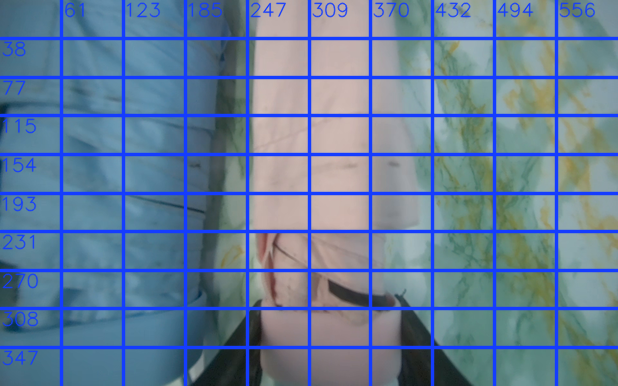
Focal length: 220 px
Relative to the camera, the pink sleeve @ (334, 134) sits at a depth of 0.068 m.
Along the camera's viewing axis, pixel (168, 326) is 0.072 m out.
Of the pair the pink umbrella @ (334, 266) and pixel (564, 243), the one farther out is pixel (564, 243).
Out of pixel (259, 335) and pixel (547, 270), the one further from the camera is pixel (547, 270).
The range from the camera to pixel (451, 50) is 0.122 m.
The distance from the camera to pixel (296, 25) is 0.072 m.
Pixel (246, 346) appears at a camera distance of 0.069 m.
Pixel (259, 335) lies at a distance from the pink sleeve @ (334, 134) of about 0.069 m.
